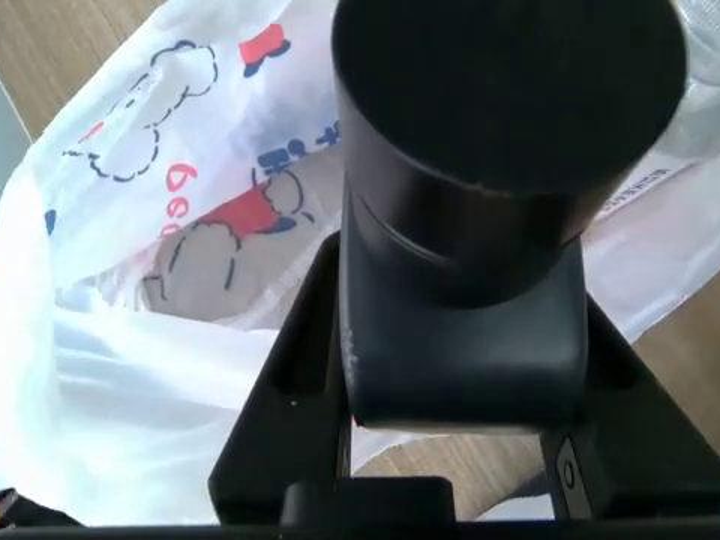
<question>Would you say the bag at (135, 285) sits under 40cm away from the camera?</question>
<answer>Yes.</answer>
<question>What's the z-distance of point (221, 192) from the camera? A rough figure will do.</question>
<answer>About 26cm.</answer>
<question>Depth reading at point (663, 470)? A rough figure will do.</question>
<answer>About 7cm.</answer>
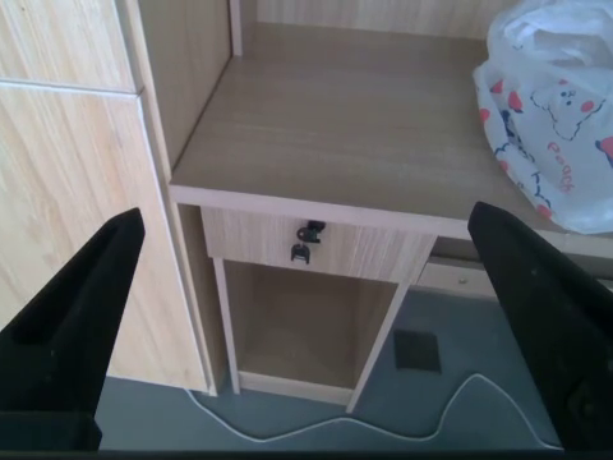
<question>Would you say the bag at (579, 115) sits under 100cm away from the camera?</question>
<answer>Yes.</answer>
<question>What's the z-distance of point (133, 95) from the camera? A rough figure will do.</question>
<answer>About 39cm.</answer>
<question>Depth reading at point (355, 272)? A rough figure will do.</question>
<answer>About 57cm.</answer>
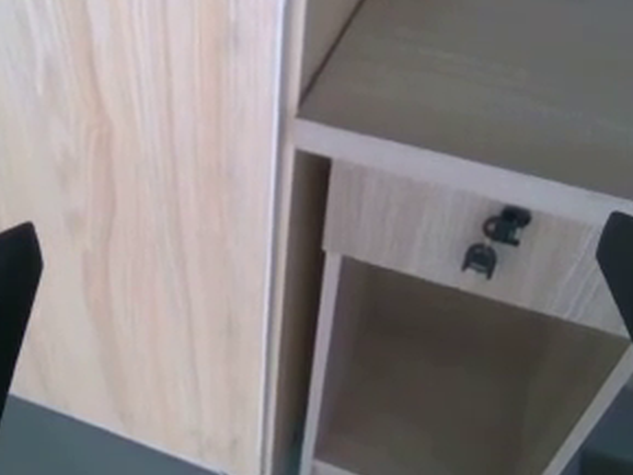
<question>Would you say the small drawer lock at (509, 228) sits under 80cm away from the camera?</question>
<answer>Yes.</answer>
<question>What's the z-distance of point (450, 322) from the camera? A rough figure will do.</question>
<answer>About 111cm.</answer>
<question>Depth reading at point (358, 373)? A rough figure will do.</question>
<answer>About 104cm.</answer>
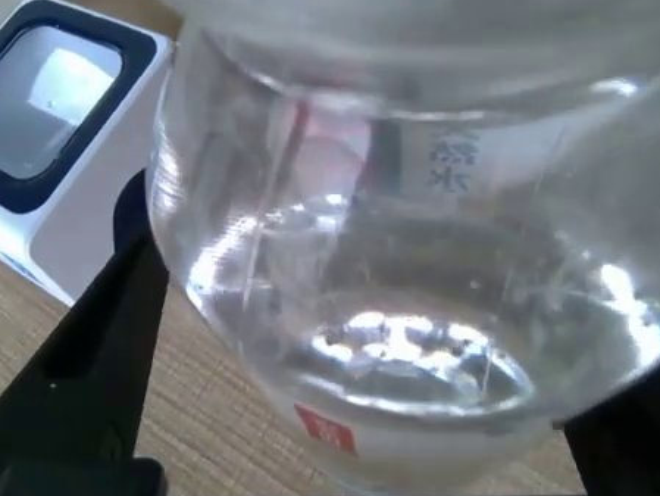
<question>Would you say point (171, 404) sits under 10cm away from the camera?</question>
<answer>No.</answer>
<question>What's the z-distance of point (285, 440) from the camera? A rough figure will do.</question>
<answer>About 18cm.</answer>
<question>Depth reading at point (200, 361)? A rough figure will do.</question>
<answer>About 19cm.</answer>
